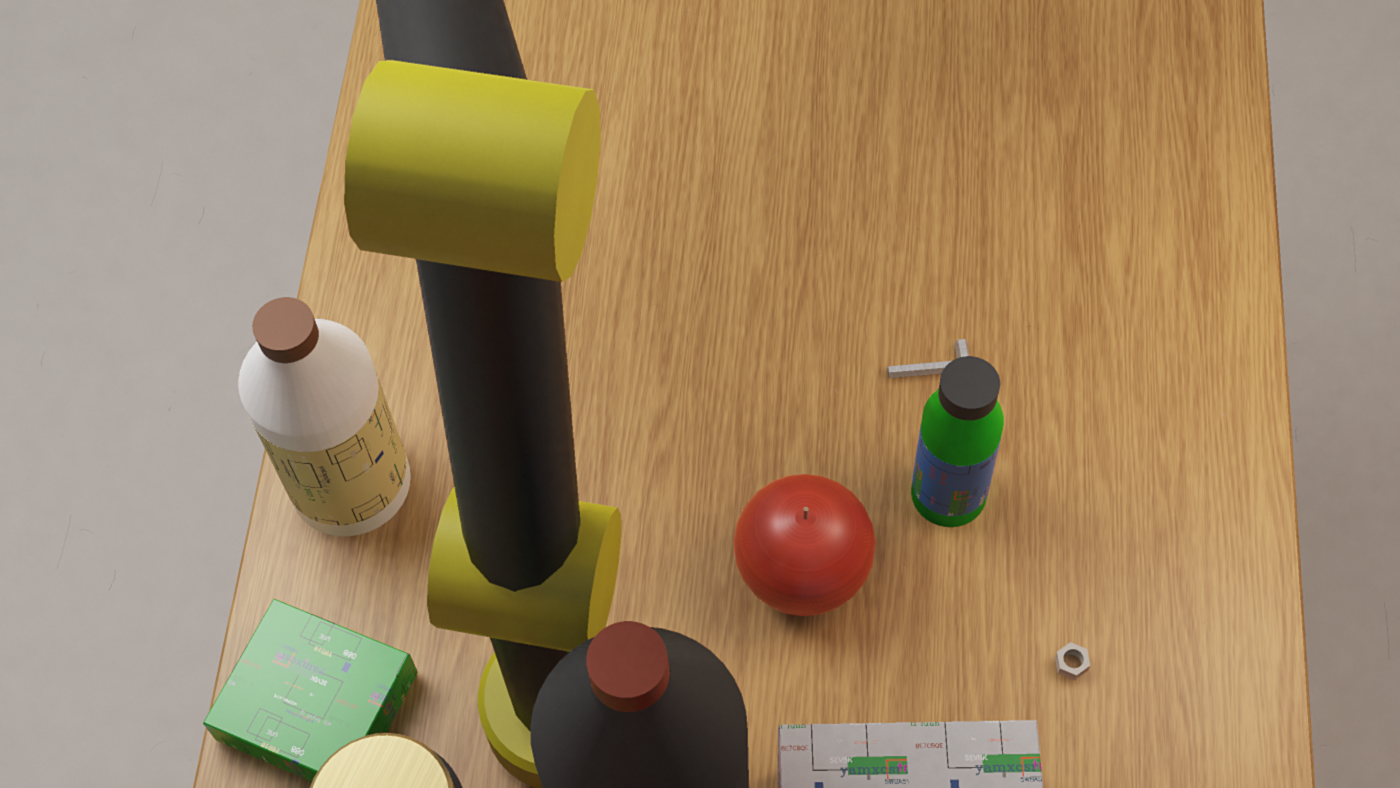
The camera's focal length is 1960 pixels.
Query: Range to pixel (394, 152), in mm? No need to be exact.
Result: Approx. 636 mm
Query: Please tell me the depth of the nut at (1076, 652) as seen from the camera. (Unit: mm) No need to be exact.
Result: Approx. 1042 mm
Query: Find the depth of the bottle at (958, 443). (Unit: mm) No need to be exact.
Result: Approx. 1000 mm
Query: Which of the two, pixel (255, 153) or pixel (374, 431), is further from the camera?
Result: Pixel (255, 153)
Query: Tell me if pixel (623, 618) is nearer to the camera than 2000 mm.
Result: Yes
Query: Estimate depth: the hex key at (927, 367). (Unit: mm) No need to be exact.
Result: Approx. 1124 mm
